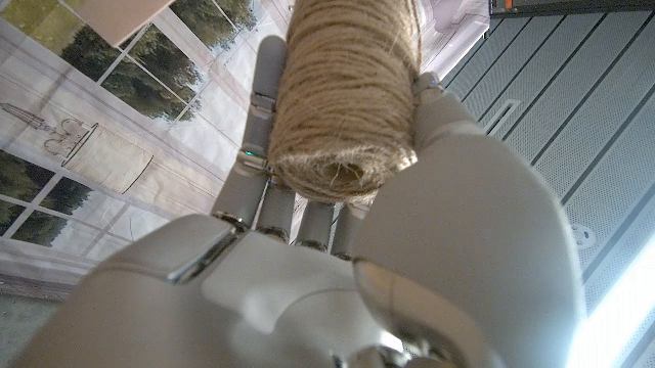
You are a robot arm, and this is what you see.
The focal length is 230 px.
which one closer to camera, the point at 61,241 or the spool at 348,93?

The spool at 348,93.

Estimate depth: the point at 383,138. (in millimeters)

86 mm.

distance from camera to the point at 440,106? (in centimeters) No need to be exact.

9 cm.

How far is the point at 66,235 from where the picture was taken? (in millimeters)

523 mm.

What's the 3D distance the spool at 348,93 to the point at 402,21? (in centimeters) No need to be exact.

4 cm.

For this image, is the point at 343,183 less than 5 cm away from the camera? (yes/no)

No.

